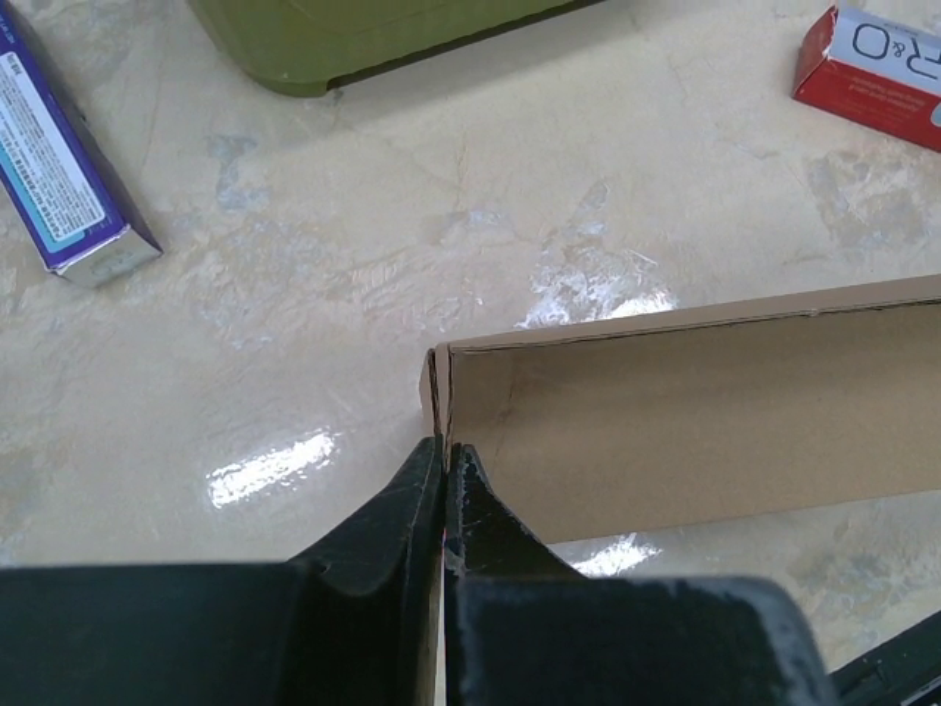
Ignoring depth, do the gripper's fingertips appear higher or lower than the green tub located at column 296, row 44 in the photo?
lower
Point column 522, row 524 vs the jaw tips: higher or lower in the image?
lower
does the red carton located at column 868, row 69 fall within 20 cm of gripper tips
no
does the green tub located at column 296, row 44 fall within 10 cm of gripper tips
no
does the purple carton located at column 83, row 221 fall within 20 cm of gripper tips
no
